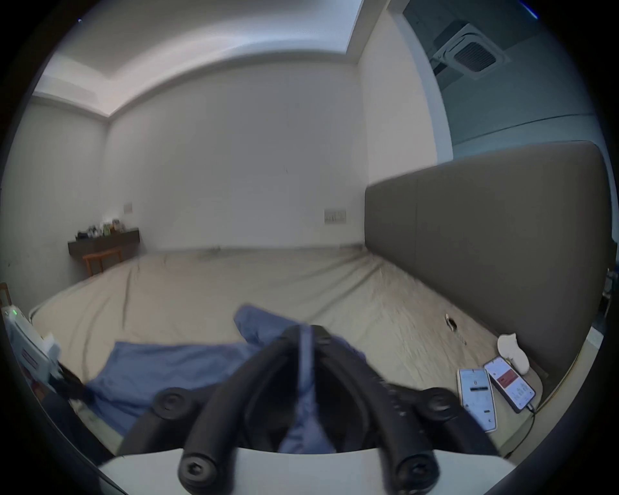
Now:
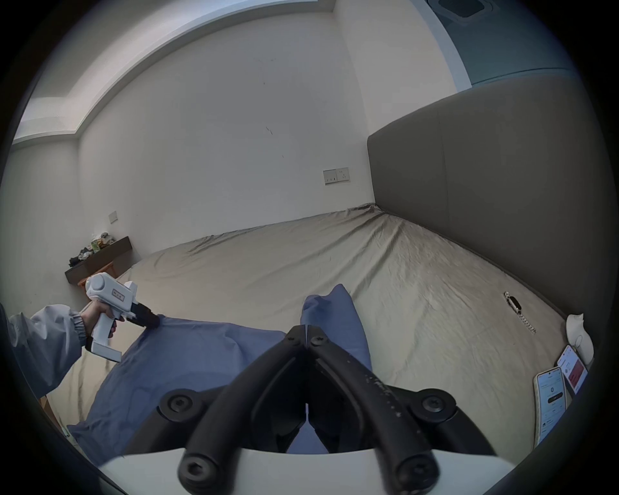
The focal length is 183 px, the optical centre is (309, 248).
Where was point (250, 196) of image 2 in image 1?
[259, 221]
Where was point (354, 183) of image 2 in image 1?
[349, 224]
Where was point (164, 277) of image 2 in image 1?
[176, 273]
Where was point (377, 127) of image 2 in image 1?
[375, 179]
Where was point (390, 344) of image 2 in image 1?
[348, 333]
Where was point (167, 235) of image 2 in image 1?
[177, 237]
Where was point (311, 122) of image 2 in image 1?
[321, 166]
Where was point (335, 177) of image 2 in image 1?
[333, 217]
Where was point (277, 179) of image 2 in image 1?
[284, 211]
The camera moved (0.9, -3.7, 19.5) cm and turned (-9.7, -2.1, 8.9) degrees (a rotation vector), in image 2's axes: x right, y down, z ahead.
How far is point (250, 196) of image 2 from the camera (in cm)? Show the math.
Match in image 1: (259, 221)
Lens distortion: small
With the camera's turn undone = (259, 221) rotated by (9.7, 2.1, -8.9) degrees = (258, 197)
Disparity in x = 258 − 250 = 8 px, too small to triangulate
Depth by eye ≈ 120.9 cm
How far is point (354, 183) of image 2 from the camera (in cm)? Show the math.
Match in image 1: (349, 224)
Lens distortion: small
With the camera's turn undone = (349, 224) rotated by (9.7, 2.1, -8.9) degrees = (351, 184)
Disparity in x = 351 − 354 = -3 px, too small to triangulate
Depth by eye ≈ 121.2 cm
